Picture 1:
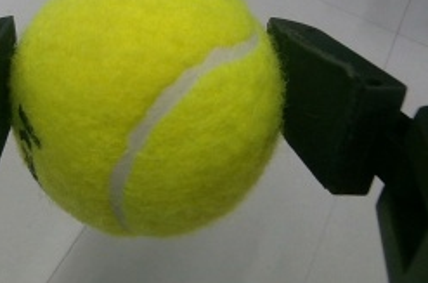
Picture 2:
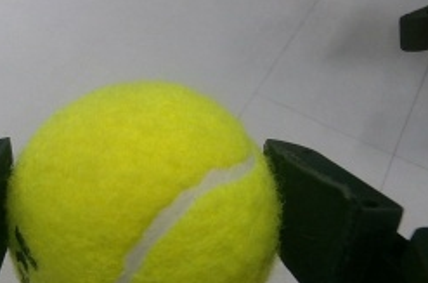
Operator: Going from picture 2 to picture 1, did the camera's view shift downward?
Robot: yes
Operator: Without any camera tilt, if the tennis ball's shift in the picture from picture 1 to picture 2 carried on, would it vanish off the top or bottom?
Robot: bottom
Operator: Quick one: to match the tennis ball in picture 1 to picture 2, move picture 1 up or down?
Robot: down
